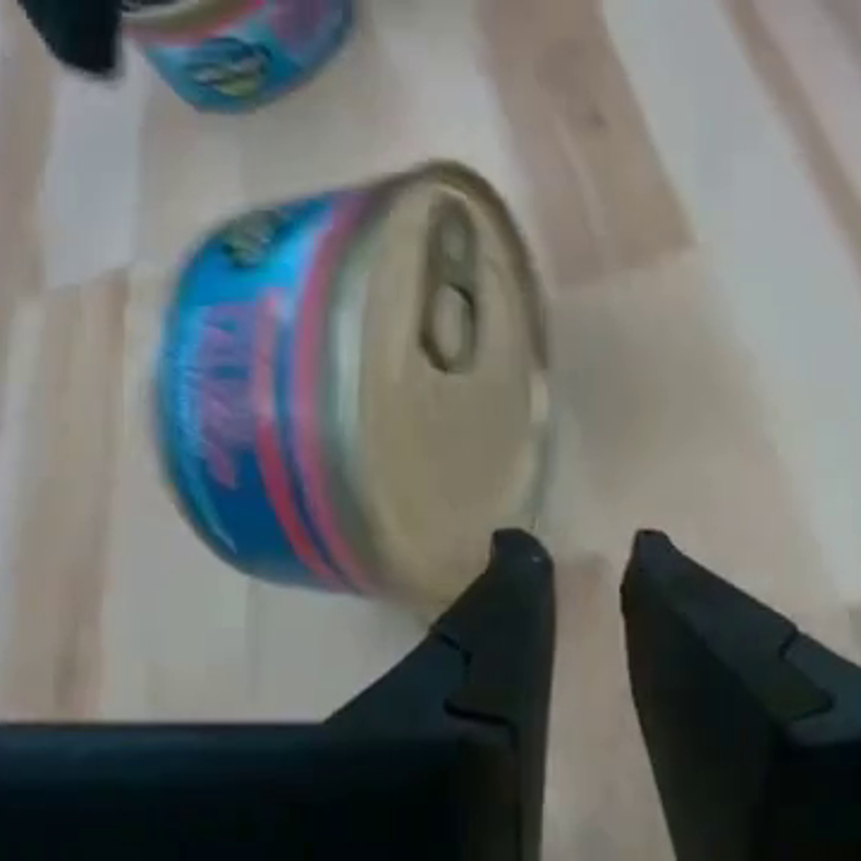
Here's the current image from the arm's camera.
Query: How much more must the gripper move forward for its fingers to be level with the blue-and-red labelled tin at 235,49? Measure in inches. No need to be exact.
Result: The approach depth from the fingertips to the blue-and-red labelled tin at 235,49 is about 8 inches.
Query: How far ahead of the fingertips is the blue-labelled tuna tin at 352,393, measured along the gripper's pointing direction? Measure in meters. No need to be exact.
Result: Only counting the approach direction, the blue-labelled tuna tin at 352,393 is forward of the fingertip plane by 0.02 meters.
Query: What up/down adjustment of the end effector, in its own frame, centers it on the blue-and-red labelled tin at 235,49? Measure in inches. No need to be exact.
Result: In gripper coordinates, the vertical correction needed to align with the blue-and-red labelled tin at 235,49 is 4 inches up.
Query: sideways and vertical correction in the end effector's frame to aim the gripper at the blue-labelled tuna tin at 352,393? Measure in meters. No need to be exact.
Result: The alignment correction needed for the blue-labelled tuna tin at 352,393 in the gripper frame is 0.03 meters to the left and 0.02 meters up.
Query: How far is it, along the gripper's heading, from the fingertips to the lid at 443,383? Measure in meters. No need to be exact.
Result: For the fingertips to be even with the lid at 443,383, the arm must advance 0.04 meters.
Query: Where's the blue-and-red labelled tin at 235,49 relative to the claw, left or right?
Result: The lateral correction needed for the blue-and-red labelled tin at 235,49 is to the left.
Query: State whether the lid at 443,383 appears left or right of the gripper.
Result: Aligning the TCP with the lid at 443,383 requires a shift to the left.
